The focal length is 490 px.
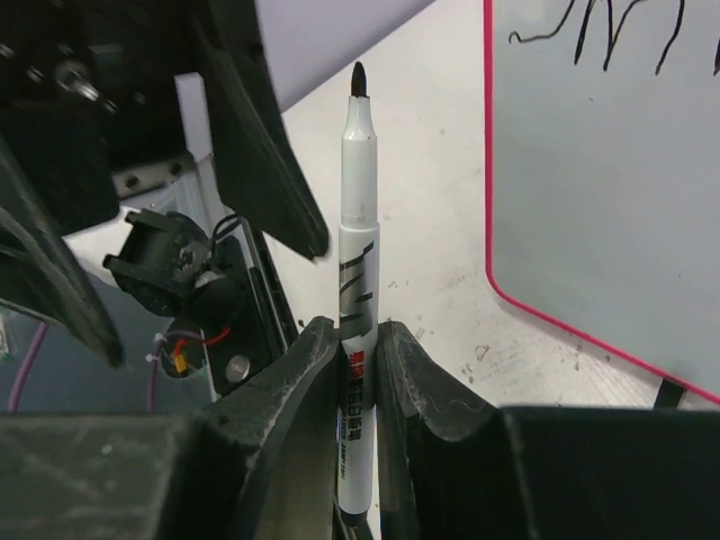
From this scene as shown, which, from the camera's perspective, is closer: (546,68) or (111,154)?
(111,154)

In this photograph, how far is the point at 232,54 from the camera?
0.176 m

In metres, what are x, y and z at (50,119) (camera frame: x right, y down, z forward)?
(-0.104, -0.050, 0.163)

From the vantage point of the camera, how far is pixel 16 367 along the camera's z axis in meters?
0.709

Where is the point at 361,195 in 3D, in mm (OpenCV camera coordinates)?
(0, -17, 111)

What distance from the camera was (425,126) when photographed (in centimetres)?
56.2

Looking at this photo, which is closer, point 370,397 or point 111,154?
point 370,397

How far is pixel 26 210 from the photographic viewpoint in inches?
5.07

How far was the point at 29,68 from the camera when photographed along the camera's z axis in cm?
15.4

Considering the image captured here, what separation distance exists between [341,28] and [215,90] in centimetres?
55.5

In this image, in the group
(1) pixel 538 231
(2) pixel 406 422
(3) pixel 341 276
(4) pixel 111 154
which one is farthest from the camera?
(1) pixel 538 231

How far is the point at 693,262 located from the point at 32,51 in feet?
1.030

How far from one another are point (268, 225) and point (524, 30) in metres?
0.183

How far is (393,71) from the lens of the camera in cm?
64.0

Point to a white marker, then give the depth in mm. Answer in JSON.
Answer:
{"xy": [356, 225], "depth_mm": 114}

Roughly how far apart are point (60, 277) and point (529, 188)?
275 mm

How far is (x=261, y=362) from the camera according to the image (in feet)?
1.628

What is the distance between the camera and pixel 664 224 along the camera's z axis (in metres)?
0.264
